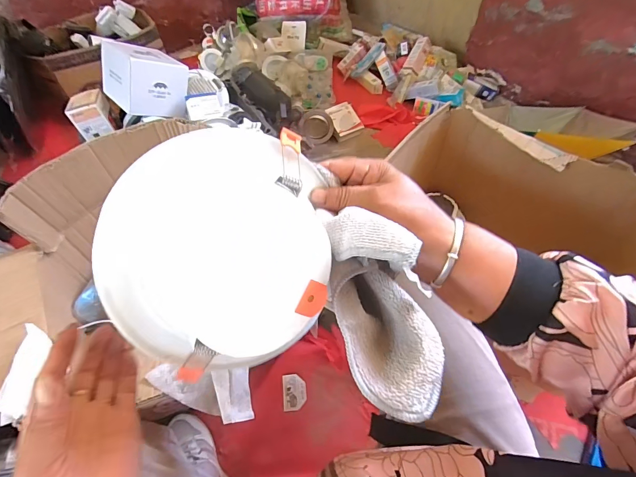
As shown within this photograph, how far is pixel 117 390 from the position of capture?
0.292 m

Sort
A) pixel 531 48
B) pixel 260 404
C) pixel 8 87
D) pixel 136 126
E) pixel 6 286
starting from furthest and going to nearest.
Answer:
pixel 531 48
pixel 8 87
pixel 260 404
pixel 136 126
pixel 6 286

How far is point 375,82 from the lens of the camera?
5.208ft

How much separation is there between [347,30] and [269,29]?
512 mm

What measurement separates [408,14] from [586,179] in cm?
152.7

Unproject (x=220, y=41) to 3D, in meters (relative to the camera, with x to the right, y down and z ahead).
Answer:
(-0.419, -0.849, 1.479)

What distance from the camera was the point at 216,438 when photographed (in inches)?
29.60

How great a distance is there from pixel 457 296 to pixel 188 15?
6.975ft

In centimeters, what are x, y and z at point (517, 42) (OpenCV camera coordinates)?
(82.0, -80.6, 141.5)

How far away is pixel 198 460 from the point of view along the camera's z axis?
2.207 feet

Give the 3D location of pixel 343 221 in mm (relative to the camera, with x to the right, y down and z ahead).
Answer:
(18, -11, 233)

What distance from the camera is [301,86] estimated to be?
1.384 m

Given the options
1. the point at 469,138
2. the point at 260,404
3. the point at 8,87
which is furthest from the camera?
the point at 8,87

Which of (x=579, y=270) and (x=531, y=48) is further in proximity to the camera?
(x=531, y=48)

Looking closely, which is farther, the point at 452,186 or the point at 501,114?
the point at 501,114

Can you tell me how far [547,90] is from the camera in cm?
130.0

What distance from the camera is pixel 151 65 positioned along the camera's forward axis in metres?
0.838

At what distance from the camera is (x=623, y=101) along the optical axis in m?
1.134

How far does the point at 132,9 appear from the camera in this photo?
1.529 metres

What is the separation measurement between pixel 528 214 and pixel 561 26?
91.1 centimetres

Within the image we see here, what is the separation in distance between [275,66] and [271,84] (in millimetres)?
244

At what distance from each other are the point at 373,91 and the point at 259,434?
56.40 inches
